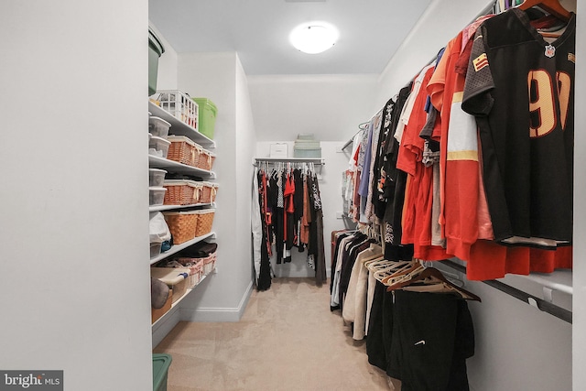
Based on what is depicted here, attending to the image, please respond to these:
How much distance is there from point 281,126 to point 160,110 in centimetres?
207

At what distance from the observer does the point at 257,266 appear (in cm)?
293

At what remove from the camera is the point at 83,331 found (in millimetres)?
578

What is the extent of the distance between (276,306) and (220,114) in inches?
79.2

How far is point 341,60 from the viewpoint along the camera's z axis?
2.46 meters

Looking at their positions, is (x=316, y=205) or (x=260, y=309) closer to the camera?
(x=260, y=309)

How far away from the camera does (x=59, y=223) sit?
522 mm

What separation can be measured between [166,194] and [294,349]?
1473 millimetres

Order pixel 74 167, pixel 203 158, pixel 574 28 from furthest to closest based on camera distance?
1. pixel 203 158
2. pixel 574 28
3. pixel 74 167

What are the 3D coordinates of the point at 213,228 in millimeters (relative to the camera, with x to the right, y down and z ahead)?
(-753, 313, 2279)

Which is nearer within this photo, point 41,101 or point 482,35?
point 41,101

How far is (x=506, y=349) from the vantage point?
115 cm

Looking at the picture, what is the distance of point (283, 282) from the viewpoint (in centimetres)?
322

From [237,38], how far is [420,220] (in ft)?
6.87

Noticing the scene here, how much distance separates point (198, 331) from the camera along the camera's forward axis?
81.9 inches

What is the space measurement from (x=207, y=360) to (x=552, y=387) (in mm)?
1868

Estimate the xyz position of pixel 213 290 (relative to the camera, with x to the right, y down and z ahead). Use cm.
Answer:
(-75, 90, 227)

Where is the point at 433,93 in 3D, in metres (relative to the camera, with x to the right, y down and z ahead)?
(0.52, -0.37, 0.88)

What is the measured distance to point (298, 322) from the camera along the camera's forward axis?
2201 millimetres

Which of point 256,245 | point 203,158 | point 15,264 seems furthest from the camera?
point 256,245

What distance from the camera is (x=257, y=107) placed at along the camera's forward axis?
123 inches

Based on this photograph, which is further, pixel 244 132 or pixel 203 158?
pixel 244 132

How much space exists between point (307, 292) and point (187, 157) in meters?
2.09
